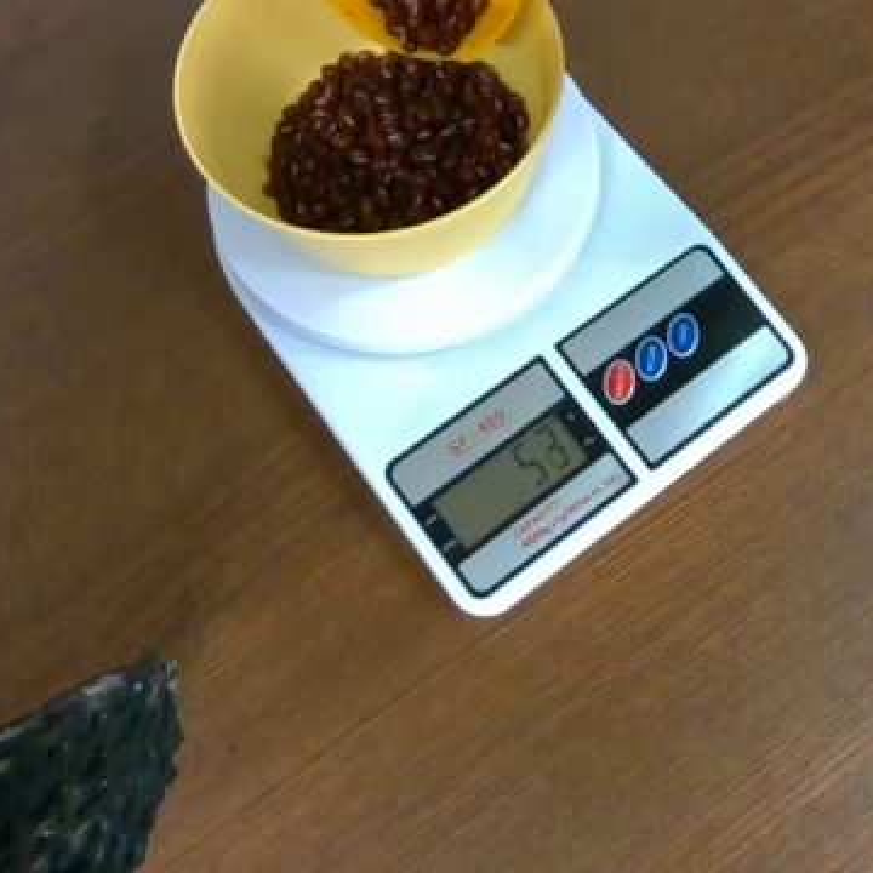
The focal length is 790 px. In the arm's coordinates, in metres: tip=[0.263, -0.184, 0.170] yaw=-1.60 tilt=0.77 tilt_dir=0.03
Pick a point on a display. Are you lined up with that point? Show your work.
Display: at (539, 459)
Going straight down, the gripper lands at: (578, 704)
Offset right in the image ≈ -0.013 m
Offset up in the image ≈ 0.081 m
Image right, in the arm's axes = (cos(yaw), sin(yaw)) = (cos(-1.60), sin(-1.60)) = (-0.029, -1.000)
Image up, in the arm's axes = (-sin(yaw), cos(yaw)) = (1.000, -0.029)
Move = offset right * image right + offset up * image up = -0.013 * (-0.029, -1.000) + 0.081 * (1.000, -0.029) = (0.081, 0.011) m
Target = tip + move = (0.263, -0.184) + (0.081, 0.011) = (0.344, -0.173) m
Distance to move = sqrt(0.081^2 + 0.011^2) = 0.082 m
Lined up (within 0.02 m)? 0.082 >= 0.02, so no
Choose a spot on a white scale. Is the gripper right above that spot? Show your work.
White scale: at (529, 379)
Going straight down, the gripper lands at: (578, 704)
Offset right in the image ≈ -0.017 m
Offset up in the image ≈ 0.109 m
Image right, in the arm's axes = (cos(yaw), sin(yaw)) = (cos(-1.60), sin(-1.60)) = (-0.029, -1.000)
Image up, in the arm's axes = (-sin(yaw), cos(yaw)) = (1.000, -0.029)
Move = offset right * image right + offset up * image up = -0.017 * (-0.029, -1.000) + 0.109 * (1.000, -0.029) = (0.109, 0.014) m
Target = tip + move = (0.263, -0.184) + (0.109, 0.014) = (0.372, -0.170) m
Distance to move = sqrt(0.109^2 + 0.014^2) = 0.110 m
Lined up (within 0.02 m)? 0.110 >= 0.02, so no
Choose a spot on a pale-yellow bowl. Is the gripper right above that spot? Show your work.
Pale-yellow bowl: at (258, 44)
Going straight down, the gripper lands at: (578, 704)
Offset right in the image ≈ -0.108 m
Offset up in the image ≈ 0.212 m
Image right, in the arm's axes = (cos(yaw), sin(yaw)) = (cos(-1.60), sin(-1.60)) = (-0.029, -1.000)
Image up, in the arm's axes = (-sin(yaw), cos(yaw)) = (1.000, -0.029)
Move = offset right * image right + offset up * image up = -0.108 * (-0.029, -1.000) + 0.212 * (1.000, -0.029) = (0.215, 0.102) m
Target = tip + move = (0.263, -0.184) + (0.215, 0.102) = (0.478, -0.082) m
Distance to move = sqrt(0.215^2 + 0.102^2) = 0.238 m
Lined up (within 0.02 m)? 0.238 >= 0.02, so no
